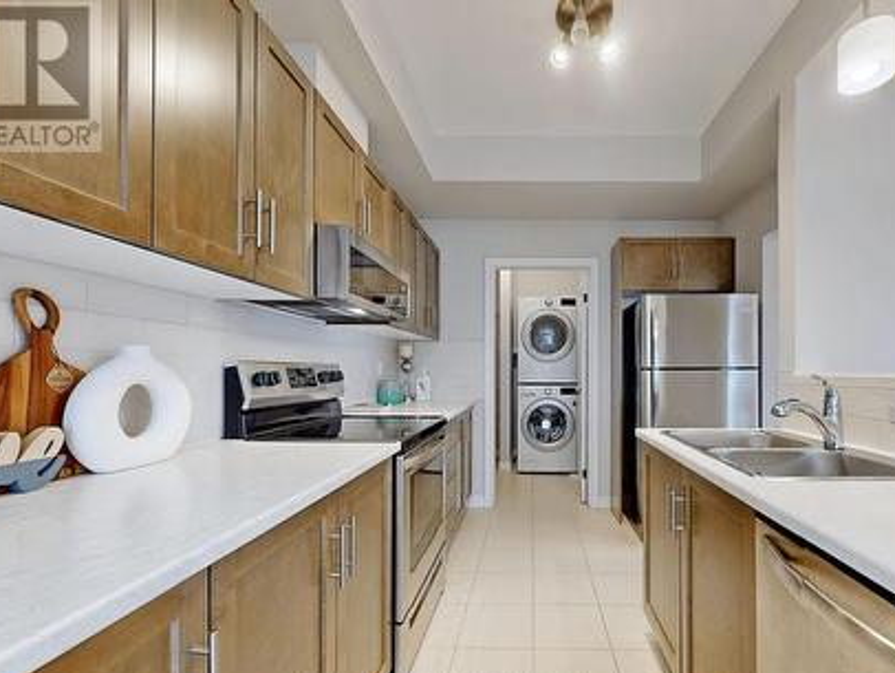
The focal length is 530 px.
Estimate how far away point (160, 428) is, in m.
1.213
